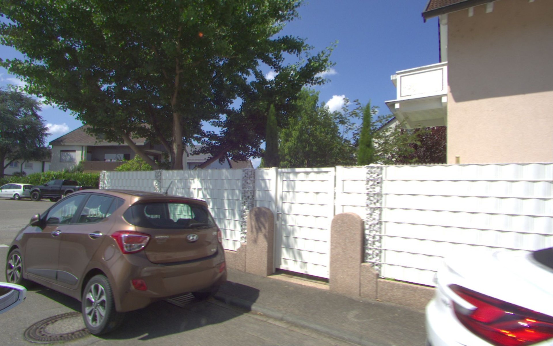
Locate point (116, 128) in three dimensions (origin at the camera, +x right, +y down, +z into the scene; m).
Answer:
(-4.50, -1.34, 7.93)

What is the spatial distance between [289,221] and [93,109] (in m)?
6.66

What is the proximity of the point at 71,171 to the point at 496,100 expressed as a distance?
1513 inches

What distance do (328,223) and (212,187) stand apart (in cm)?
273

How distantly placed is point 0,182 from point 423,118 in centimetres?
4272

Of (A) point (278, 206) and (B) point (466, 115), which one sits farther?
(B) point (466, 115)

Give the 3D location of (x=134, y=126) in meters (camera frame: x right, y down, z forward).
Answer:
(-4.43, -1.55, 8.80)

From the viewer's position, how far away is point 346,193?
4.68 metres

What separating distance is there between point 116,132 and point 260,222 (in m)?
6.10

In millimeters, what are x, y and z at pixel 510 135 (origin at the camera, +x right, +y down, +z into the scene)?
(4570, -799, 5522)

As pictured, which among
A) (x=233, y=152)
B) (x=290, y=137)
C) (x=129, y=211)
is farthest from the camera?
(x=290, y=137)

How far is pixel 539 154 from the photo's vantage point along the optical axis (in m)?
5.29

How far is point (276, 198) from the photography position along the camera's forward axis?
5400 millimetres

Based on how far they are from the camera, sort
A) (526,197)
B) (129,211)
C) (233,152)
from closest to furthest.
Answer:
(129,211) < (526,197) < (233,152)

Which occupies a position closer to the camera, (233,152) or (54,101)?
(54,101)

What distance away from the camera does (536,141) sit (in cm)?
532

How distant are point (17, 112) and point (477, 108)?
4766cm

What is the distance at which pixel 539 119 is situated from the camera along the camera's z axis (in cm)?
532

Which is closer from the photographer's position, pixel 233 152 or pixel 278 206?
pixel 278 206

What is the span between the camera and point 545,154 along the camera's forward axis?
525 cm

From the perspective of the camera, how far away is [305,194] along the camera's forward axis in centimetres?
511

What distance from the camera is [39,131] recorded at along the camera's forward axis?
35.5m

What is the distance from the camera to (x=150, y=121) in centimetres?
1004
